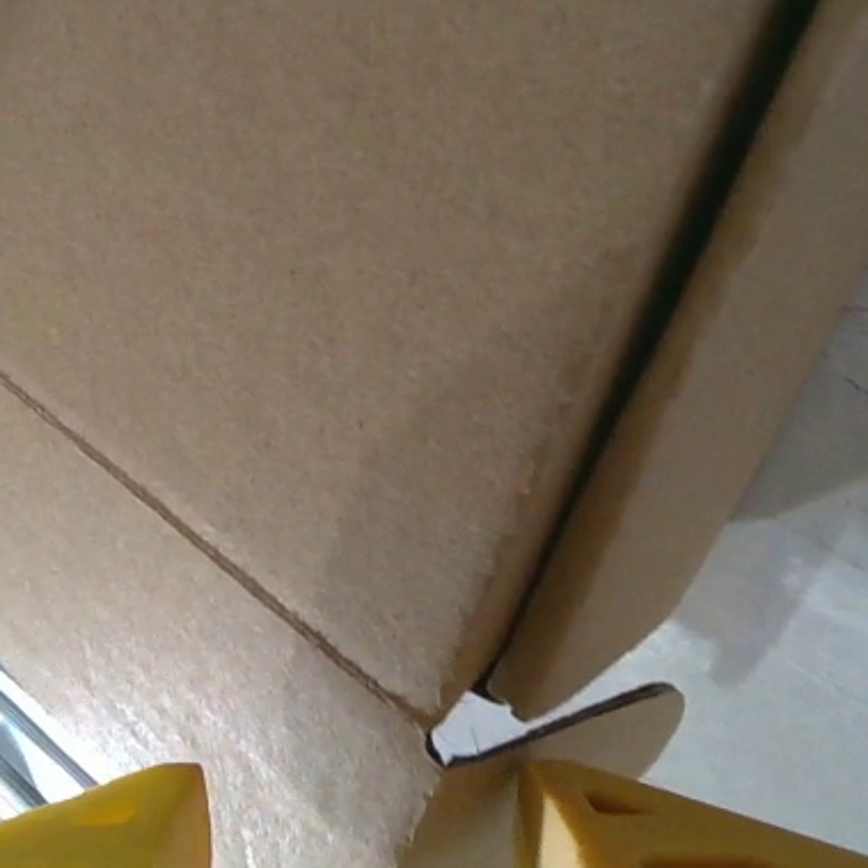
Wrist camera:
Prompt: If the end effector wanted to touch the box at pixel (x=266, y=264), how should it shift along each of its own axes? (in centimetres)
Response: left by 0.9 cm / up by 5.3 cm / forward by 1.7 cm

